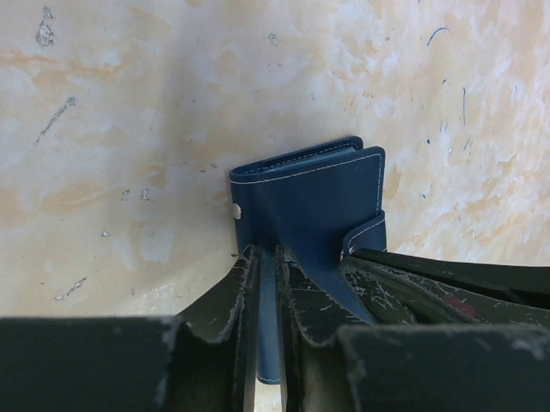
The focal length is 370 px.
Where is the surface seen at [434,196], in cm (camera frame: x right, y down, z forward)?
(10.3, -0.6, 24.2)

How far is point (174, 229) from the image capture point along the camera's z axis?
142 millimetres

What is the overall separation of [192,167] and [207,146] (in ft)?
0.033

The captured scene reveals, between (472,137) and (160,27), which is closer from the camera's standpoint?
(160,27)

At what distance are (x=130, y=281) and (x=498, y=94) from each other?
261 millimetres

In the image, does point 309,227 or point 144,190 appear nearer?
point 144,190

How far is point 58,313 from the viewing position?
0.124 meters

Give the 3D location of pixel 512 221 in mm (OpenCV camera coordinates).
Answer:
(205, 13, 323)

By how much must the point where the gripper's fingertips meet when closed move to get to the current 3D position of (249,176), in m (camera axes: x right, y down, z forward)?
(-0.006, -0.031, -0.007)

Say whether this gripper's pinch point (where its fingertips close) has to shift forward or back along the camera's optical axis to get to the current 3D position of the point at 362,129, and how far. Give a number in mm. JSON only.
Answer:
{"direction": "forward", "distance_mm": 38}

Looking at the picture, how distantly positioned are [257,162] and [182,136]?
0.034 metres

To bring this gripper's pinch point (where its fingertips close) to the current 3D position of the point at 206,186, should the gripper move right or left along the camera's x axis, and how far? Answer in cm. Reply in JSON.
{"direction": "left", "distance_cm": 2.3}

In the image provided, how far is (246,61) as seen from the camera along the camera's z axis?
142 millimetres

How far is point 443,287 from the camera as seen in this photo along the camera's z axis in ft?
0.402

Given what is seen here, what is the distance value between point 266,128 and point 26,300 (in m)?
0.106

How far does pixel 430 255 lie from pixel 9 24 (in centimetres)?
25.4

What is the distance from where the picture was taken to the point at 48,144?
0.362 feet

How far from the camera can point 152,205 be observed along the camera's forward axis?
134 millimetres

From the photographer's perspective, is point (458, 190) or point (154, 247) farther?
point (458, 190)

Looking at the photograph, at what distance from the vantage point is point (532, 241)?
36.1 cm

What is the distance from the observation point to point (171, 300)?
0.487 feet

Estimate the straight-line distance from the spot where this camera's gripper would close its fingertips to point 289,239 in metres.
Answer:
0.012

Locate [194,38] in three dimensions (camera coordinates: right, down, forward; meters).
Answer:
(-0.028, -0.059, 0.128)

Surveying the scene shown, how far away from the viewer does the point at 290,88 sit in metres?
0.157

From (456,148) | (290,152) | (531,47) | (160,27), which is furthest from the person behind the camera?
(531,47)

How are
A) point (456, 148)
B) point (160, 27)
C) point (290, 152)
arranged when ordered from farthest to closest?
point (456, 148), point (290, 152), point (160, 27)

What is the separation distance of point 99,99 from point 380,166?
121 mm
